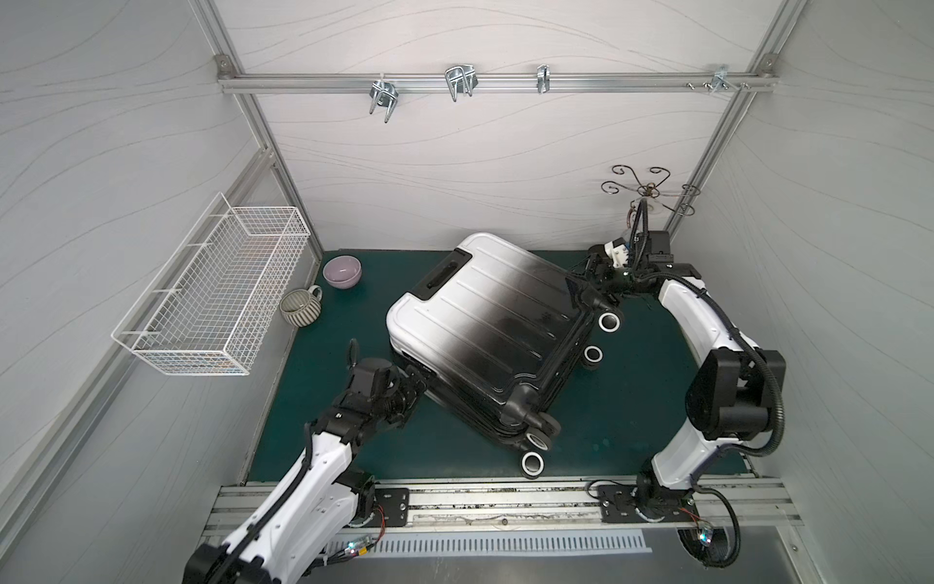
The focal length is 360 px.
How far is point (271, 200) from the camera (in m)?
0.990
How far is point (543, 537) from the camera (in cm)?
72.0
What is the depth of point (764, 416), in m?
0.489
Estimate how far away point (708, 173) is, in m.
1.011
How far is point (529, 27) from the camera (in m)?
0.762
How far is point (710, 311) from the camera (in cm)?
56.0
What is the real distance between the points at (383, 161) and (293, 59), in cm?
30.4
